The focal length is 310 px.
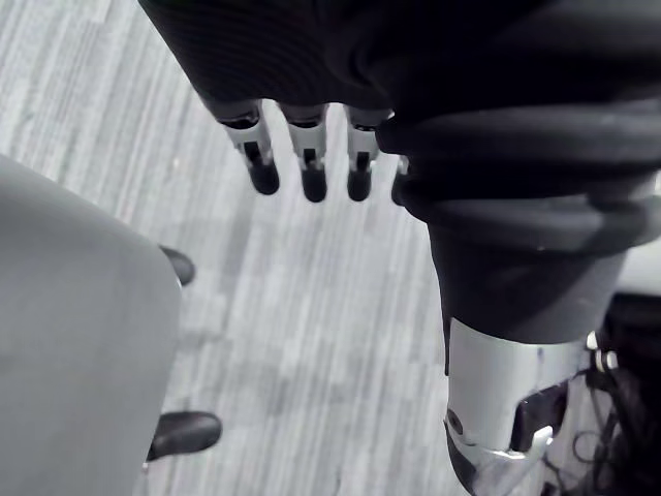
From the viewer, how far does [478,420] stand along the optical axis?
8.9 centimetres

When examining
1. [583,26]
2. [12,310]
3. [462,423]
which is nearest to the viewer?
[583,26]

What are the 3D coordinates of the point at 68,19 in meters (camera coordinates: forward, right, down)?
(0.480, -0.423, -0.374)

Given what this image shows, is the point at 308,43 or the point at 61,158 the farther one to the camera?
the point at 61,158

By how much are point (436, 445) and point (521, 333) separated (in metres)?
0.945

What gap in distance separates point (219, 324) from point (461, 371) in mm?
583

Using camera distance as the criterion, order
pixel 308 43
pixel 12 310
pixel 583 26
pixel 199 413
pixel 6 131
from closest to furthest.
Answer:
pixel 583 26 < pixel 308 43 < pixel 12 310 < pixel 6 131 < pixel 199 413

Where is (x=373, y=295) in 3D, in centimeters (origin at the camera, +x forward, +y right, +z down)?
(73.5, 8.1, 8.7)

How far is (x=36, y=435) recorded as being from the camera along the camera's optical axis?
0.144 metres

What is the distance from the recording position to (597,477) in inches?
36.57

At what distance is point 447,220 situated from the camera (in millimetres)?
61

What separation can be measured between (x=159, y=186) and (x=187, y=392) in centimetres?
37.5

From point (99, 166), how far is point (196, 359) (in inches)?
14.40

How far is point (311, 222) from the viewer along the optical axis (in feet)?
2.174

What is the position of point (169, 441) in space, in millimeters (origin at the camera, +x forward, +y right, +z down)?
(551, -297, 322)

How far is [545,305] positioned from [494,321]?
0.41 inches

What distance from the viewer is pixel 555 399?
8.4 cm

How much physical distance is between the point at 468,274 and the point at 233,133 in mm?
115

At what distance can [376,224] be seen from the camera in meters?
0.727

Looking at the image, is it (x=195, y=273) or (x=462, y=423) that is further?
(x=195, y=273)

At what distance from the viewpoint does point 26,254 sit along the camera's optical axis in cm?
14.3

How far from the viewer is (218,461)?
1.992 feet

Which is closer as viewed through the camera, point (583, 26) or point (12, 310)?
point (583, 26)
